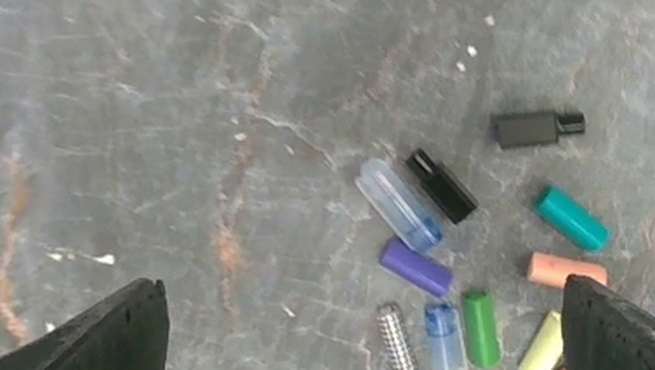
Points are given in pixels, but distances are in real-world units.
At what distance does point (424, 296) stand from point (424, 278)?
15 millimetres

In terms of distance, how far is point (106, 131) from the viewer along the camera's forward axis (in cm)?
33.2

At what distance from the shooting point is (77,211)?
0.34m

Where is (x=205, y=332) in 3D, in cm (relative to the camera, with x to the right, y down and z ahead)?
(-5.4, 6.7, 34.2)

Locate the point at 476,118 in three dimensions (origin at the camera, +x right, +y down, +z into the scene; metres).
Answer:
(0.061, -0.027, 0.302)

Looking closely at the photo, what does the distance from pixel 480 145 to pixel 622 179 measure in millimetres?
59

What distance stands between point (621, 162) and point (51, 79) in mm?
243

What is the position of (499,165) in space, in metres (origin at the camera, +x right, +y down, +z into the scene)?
(0.071, -0.008, 0.304)

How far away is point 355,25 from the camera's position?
30.4 centimetres

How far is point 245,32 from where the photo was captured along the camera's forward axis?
31.3 cm

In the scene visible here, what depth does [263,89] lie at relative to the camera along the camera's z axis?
31.6 cm

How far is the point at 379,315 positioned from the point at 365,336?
0.051 ft

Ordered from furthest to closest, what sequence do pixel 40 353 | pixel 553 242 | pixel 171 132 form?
pixel 171 132
pixel 553 242
pixel 40 353

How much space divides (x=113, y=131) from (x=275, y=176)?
0.07 metres

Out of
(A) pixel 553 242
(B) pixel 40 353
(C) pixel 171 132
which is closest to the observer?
(B) pixel 40 353

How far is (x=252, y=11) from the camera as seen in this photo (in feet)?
1.02

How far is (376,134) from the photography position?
311 millimetres

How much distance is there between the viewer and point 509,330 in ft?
1.04

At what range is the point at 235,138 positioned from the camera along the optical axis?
32.2 cm

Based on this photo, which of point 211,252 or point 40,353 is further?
point 211,252

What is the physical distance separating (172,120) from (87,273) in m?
0.08

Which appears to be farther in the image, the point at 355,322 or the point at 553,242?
the point at 355,322
